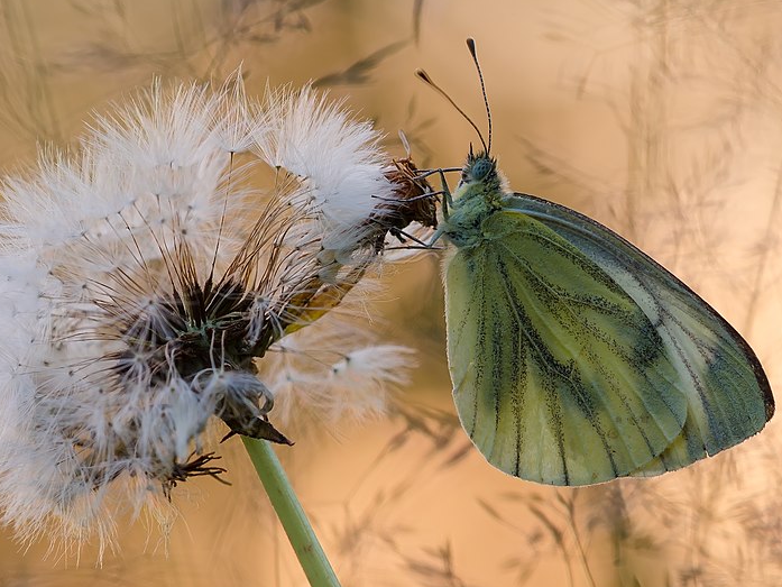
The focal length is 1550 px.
- the butterfly at pixel (581, 342) depth estimate (m): 0.12
- the butterfly at pixel (581, 342) length estimate (m): 0.04
